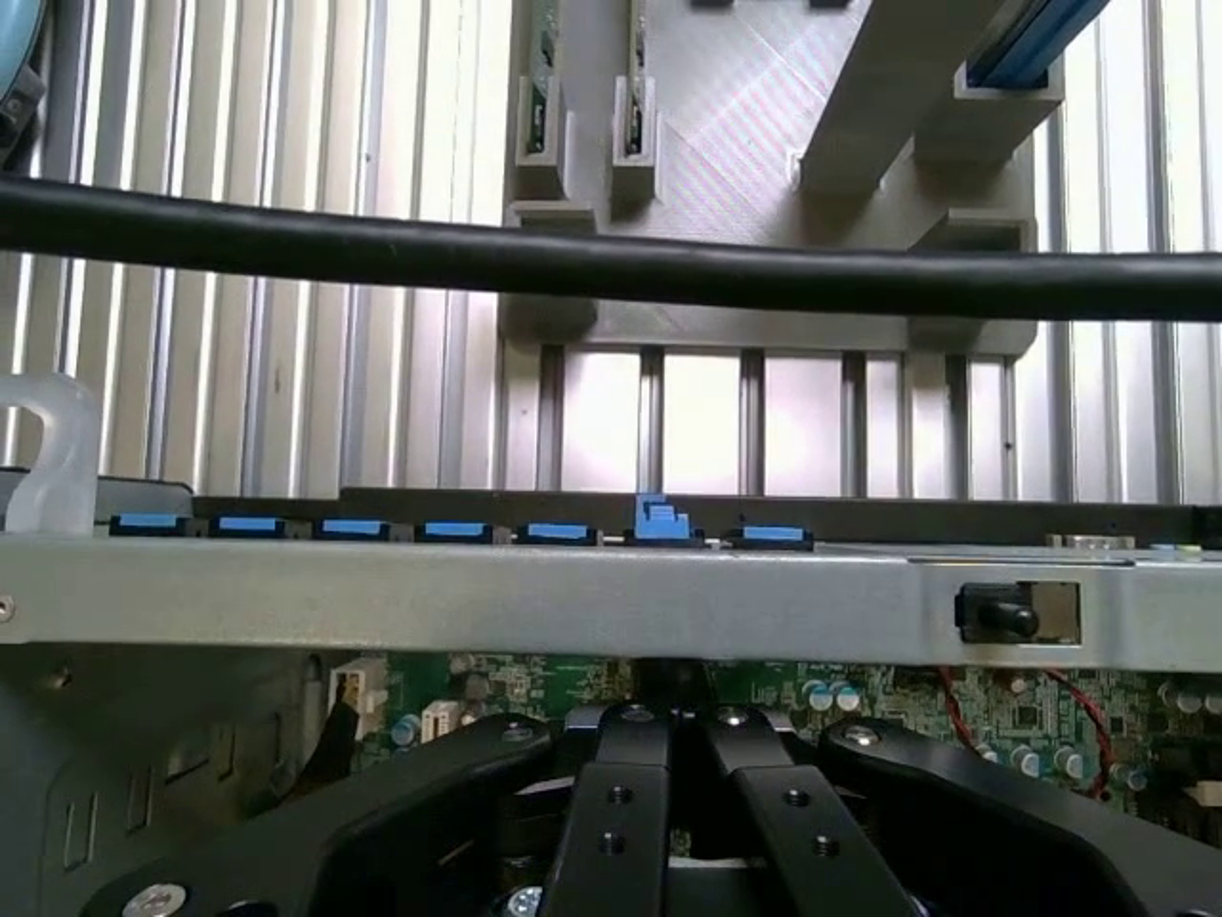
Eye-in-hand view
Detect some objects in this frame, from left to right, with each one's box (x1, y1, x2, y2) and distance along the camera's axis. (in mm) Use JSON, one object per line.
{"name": "white plastic hook", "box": [0, 374, 101, 535], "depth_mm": 153}
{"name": "blue plastic clip", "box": [115, 512, 183, 531], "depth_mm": 140}
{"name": "blue plastic clip", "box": [216, 516, 283, 533], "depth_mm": 141}
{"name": "blue plastic clip", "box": [321, 520, 386, 539], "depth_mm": 140}
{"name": "white connector", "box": [328, 657, 388, 741], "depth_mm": 248}
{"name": "green circuit board", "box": [359, 653, 1222, 810], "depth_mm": 259}
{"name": "white connector", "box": [422, 701, 462, 743], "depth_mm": 255}
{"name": "blue plastic clip", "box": [424, 522, 487, 539], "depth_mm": 140}
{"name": "blue plastic clip", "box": [527, 523, 592, 541], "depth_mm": 141}
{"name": "blue plastic clip", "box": [632, 495, 693, 541], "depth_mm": 153}
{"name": "blue plastic clip", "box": [743, 525, 808, 543], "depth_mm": 141}
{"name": "black slide switch", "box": [955, 583, 1041, 644], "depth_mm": 115}
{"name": "red wire", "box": [1044, 669, 1115, 799], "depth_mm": 257}

